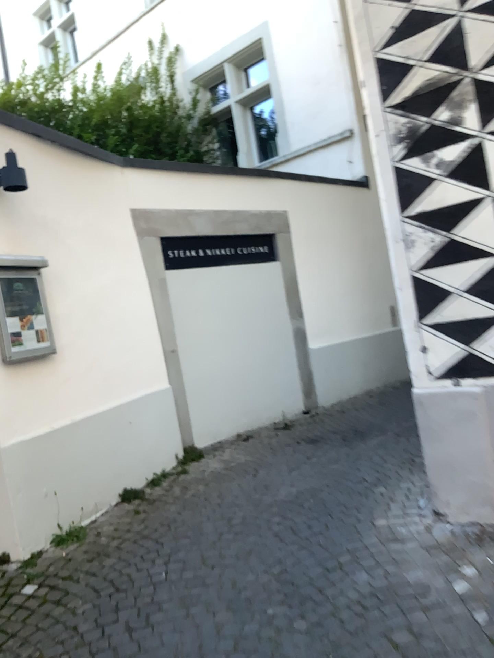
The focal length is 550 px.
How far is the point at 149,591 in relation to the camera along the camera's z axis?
2.48 metres

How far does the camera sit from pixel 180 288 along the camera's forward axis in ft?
15.9

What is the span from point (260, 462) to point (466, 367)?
1.95 meters

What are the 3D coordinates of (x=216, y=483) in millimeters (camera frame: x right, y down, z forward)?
(-202, 1099, 3771)

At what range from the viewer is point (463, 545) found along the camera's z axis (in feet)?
8.18

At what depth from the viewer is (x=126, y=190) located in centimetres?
451

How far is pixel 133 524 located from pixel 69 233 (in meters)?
1.93

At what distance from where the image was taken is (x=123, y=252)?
437 centimetres

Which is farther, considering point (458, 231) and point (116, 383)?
point (116, 383)

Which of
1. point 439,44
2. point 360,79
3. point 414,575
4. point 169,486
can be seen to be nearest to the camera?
point 414,575

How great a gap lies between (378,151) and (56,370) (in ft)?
7.32

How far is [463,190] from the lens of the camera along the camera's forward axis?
2.50 meters

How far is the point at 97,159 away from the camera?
427 cm

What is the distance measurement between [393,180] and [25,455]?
2.43 meters

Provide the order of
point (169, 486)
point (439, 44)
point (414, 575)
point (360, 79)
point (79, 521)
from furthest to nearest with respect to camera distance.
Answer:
point (169, 486), point (79, 521), point (360, 79), point (439, 44), point (414, 575)

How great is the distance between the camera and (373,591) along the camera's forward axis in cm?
224

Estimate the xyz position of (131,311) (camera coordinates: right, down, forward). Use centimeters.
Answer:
(-89, -8, 429)

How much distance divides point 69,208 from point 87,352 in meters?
1.00

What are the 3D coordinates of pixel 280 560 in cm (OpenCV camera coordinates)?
(16, 111, 257)

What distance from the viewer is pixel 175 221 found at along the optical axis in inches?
192

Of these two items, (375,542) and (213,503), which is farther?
(213,503)

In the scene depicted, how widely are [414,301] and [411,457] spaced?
1398 mm

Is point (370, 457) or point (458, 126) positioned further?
point (370, 457)
